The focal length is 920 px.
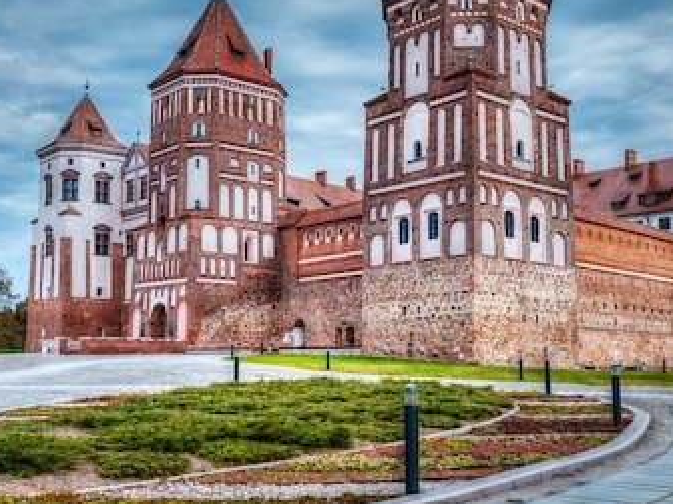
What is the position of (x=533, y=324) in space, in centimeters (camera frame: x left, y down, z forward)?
(-910, 333, 4265)

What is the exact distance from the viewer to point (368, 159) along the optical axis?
46732 millimetres

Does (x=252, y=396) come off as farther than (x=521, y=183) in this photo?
No

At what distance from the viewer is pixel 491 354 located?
40400 millimetres

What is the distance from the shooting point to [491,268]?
41.2 meters

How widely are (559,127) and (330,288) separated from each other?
51.2 feet

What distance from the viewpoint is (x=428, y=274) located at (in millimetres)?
42457

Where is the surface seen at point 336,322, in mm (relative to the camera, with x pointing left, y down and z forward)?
(1, 3918, 51523)

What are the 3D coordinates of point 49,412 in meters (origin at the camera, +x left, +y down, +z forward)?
(4.79, 2.67, 15.37)

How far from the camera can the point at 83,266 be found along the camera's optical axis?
2373 inches

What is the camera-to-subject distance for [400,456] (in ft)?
35.8

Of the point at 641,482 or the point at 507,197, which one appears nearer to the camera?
the point at 641,482

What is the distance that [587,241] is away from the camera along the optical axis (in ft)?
161

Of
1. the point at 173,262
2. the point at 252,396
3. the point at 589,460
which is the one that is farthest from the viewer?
the point at 173,262

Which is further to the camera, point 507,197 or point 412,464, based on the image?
point 507,197

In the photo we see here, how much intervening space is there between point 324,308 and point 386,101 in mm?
13034

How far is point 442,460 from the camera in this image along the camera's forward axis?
1033 cm

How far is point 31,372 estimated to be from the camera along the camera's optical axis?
1142 inches

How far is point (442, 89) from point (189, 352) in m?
19.4

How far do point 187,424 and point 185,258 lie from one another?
42.4 meters

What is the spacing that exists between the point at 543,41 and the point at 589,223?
10.4 metres

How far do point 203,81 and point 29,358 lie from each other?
2313 centimetres

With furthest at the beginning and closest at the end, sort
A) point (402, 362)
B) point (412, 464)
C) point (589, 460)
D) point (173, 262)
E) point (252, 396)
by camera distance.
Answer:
point (173, 262) > point (402, 362) > point (252, 396) > point (589, 460) > point (412, 464)
